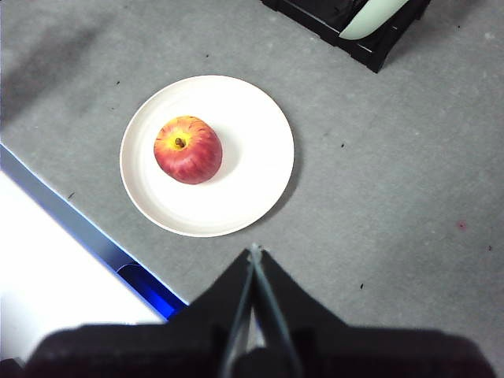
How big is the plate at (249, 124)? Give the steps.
Real size ≈ 20.3 cm
Edge pixels: (120, 156), (293, 156)
Apparent size = 293 - 120 = 173 px
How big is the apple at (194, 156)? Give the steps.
Real size ≈ 7.5 cm
Edge pixels: (163, 126), (213, 175)
Apparent size = √((213 - 163)² + (175 - 126)²) = 70 px
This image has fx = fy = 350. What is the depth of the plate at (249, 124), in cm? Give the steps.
Distance from the camera = focal length × real size / apparent size = 350 × 20.3 / 173 = 41.1 cm
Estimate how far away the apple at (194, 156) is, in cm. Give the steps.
Distance from the camera = focal length × real size / apparent size = 350 × 7.5 / 70 = 37.5 cm
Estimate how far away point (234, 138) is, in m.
0.441
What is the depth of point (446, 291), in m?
0.380
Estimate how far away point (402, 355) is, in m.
0.053
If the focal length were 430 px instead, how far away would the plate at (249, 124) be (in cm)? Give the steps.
Distance from the camera = focal length × real size / apparent size = 430 × 20.3 / 173 = 50.5 cm
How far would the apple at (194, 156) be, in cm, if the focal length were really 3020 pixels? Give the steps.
Distance from the camera = focal length × real size / apparent size = 3020 × 7.5 / 70 = 323.6 cm
